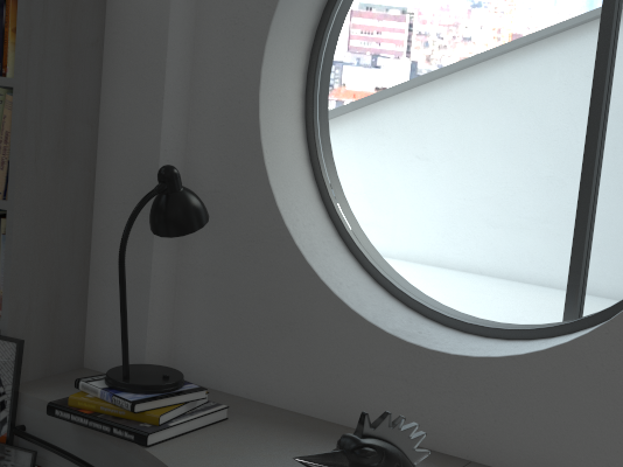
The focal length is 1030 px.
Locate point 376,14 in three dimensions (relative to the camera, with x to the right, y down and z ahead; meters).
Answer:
(2.13, -7.18, 33.93)

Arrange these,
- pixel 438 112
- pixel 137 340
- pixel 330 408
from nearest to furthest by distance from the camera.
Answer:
pixel 330 408
pixel 137 340
pixel 438 112

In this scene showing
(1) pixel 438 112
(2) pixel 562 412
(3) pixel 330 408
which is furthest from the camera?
(1) pixel 438 112

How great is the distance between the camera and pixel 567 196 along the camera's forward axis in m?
22.7

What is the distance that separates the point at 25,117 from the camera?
327 centimetres

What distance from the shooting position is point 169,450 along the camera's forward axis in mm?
2911

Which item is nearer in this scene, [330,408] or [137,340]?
[330,408]

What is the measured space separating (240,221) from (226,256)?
0.13m

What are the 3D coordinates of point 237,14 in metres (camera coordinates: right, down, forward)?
(-0.24, -0.70, 3.36)

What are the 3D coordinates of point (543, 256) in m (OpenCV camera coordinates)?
(5.18, 0.51, 22.79)

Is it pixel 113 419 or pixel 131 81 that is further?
pixel 131 81

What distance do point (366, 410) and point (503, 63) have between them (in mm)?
20619

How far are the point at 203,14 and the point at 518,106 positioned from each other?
20.2m

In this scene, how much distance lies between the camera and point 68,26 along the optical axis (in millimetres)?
3364

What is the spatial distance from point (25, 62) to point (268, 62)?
74 centimetres

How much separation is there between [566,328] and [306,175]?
1.02 metres

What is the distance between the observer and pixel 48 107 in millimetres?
3344

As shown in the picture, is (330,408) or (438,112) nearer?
(330,408)

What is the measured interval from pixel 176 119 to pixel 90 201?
419 mm

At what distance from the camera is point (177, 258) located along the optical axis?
3.56m

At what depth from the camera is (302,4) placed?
3376 millimetres

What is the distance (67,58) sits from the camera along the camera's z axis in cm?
338

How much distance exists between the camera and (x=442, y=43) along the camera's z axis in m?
34.0
